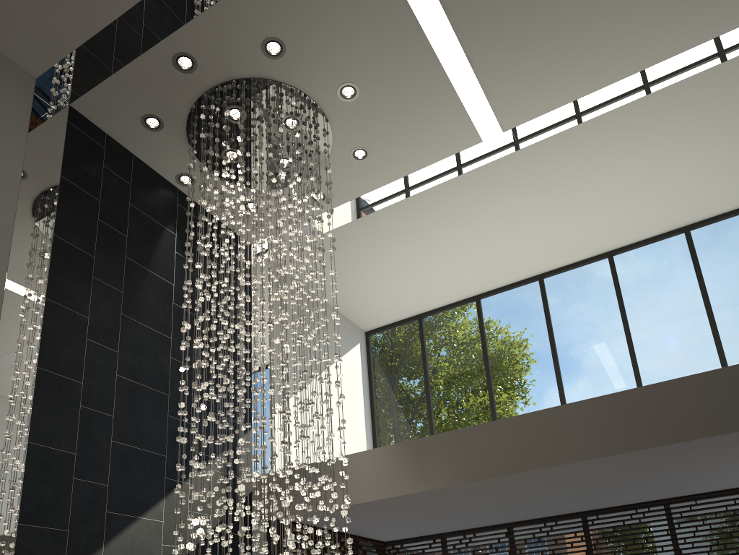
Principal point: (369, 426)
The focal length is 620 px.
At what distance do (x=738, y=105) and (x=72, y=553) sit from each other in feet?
22.2

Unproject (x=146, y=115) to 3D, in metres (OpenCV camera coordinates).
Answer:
(-1.92, -2.67, 5.35)

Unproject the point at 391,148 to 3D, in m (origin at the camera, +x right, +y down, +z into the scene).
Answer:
(0.21, -2.63, 5.88)

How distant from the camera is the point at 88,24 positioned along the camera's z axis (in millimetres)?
4557

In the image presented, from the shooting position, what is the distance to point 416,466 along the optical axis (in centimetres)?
567

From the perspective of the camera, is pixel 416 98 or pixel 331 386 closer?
pixel 416 98

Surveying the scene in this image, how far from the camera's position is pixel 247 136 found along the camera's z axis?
5.63 m

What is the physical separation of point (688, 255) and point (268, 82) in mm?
5090

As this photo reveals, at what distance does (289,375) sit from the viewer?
723 cm

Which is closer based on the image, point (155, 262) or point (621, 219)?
point (155, 262)

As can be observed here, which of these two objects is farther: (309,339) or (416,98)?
(416,98)

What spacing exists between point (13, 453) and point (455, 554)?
5.16 m

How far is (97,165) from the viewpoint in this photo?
209 inches

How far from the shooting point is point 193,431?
13.9 ft

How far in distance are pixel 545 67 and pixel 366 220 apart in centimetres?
237

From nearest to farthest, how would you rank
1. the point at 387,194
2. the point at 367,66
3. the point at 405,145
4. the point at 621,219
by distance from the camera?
1. the point at 367,66
2. the point at 405,145
3. the point at 387,194
4. the point at 621,219

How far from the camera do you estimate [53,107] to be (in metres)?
5.04

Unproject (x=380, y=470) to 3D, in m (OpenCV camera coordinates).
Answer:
(0.11, 0.41, 5.85)

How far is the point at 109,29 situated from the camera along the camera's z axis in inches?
181

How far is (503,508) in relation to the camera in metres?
6.55

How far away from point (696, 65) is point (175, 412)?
533 centimetres

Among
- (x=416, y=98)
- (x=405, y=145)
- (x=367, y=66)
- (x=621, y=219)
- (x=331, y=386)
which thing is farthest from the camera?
(x=331, y=386)

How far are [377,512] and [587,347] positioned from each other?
11.1 ft
